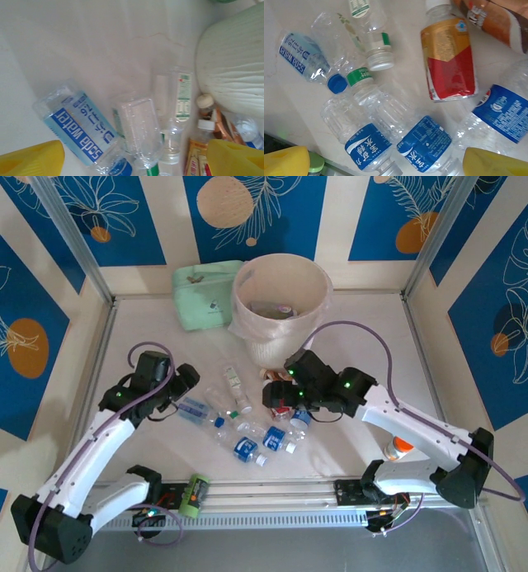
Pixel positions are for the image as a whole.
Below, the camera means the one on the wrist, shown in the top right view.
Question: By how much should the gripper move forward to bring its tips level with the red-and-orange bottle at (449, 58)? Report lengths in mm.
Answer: Close to 130 millimeters.

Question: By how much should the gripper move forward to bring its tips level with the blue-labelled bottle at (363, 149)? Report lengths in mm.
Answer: Close to 124 millimeters.

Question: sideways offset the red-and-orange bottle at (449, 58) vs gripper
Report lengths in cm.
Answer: 7.1 centimeters to the right.

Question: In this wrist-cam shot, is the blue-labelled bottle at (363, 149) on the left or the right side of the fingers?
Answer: Left, I think.

